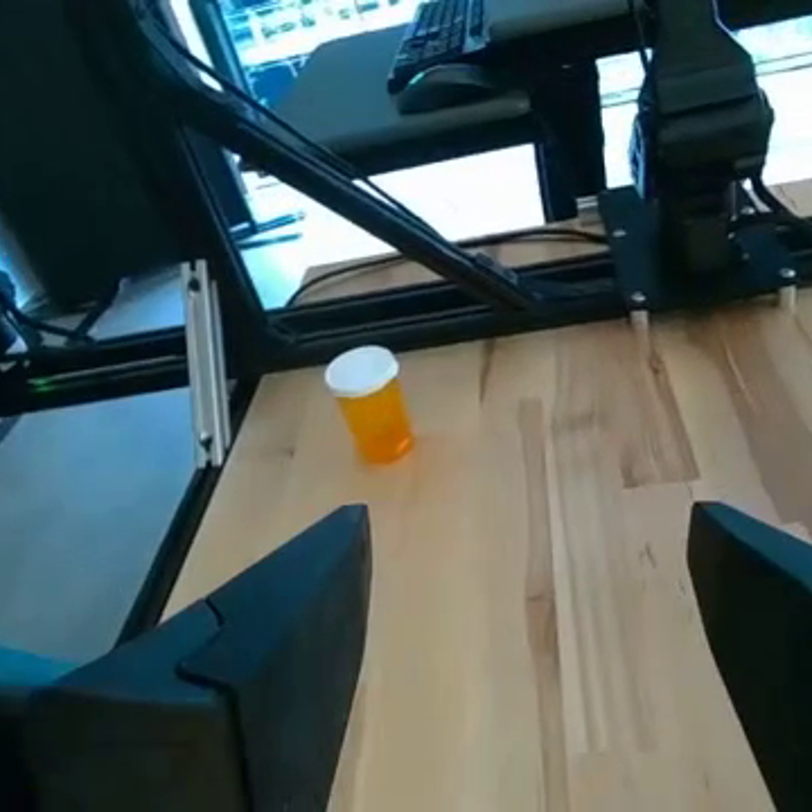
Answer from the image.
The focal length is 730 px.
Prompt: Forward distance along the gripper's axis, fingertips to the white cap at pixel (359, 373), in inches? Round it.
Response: 13 in in the pointing direction.

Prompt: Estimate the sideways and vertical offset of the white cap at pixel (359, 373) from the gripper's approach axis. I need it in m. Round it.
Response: It's 0.08 m to the left and 0.08 m down.

